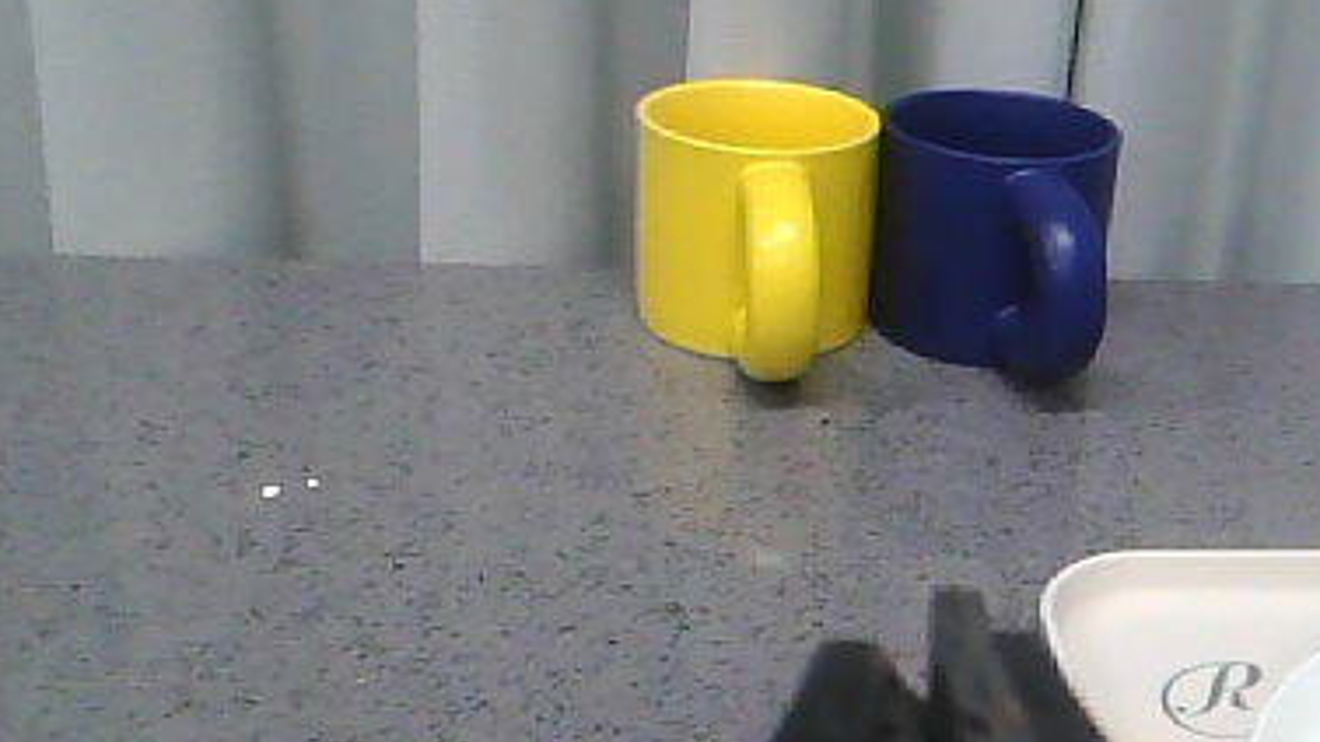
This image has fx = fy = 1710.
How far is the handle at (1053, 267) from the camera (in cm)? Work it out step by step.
Real size ≈ 7.1 cm
Edges: (1045, 380), (1061, 175)
Apparent size = √((1061 − 1045)² + (380 − 175)²) = 206 px
Distance = focal length × real size ÷ apparent size = 1710 × 7.1 ÷ 206 = 58.9 cm
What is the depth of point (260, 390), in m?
0.57
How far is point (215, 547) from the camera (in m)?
0.48
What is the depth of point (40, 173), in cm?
67.6
